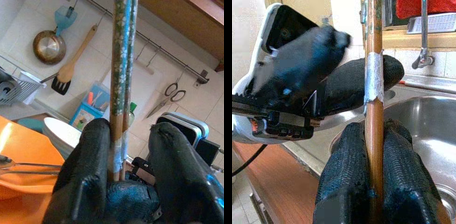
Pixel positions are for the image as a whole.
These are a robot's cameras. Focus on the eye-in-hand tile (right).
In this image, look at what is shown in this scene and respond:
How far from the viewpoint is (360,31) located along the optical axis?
0.779 m

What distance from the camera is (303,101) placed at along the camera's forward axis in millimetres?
148

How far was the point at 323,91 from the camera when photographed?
153 mm

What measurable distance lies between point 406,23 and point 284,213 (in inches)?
28.02

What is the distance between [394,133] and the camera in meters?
0.079

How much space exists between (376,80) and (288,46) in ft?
0.169

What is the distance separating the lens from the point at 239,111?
0.122 m

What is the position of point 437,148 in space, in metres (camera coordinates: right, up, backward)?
(0.268, -0.104, -0.523)

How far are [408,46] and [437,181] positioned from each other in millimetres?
444

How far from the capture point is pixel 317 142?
36.5cm

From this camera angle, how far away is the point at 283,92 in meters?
0.109

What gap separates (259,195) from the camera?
30.2 cm

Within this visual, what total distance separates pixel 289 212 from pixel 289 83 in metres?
0.191

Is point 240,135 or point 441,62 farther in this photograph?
point 441,62

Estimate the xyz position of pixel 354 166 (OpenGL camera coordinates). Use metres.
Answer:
(0.003, -0.018, -0.061)

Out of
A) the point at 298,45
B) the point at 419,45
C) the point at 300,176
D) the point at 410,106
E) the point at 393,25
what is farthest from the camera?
the point at 393,25

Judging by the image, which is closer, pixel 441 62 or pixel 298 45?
pixel 298 45
